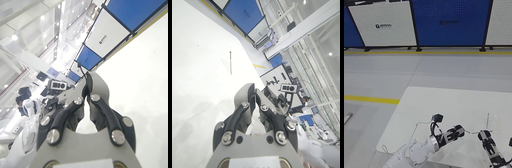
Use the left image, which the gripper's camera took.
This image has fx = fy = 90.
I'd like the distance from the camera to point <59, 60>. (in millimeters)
It's about 7432 mm away.
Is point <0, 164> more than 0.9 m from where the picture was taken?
No.
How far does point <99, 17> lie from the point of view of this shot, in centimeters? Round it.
It's 210 cm away.
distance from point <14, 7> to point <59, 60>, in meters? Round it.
4.12 m or so.
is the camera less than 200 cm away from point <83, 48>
No.
